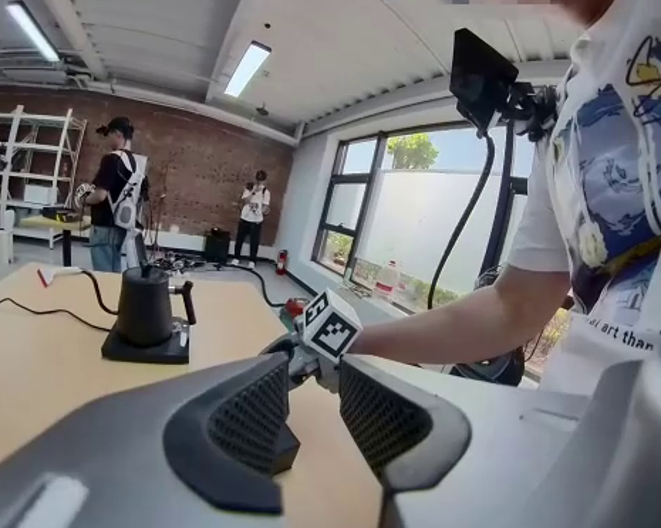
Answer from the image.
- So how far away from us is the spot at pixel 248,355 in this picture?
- About 0.51 m
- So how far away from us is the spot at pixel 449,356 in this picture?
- About 0.27 m
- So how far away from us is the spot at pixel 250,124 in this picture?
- About 3.12 m
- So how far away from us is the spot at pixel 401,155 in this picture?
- About 2.56 m
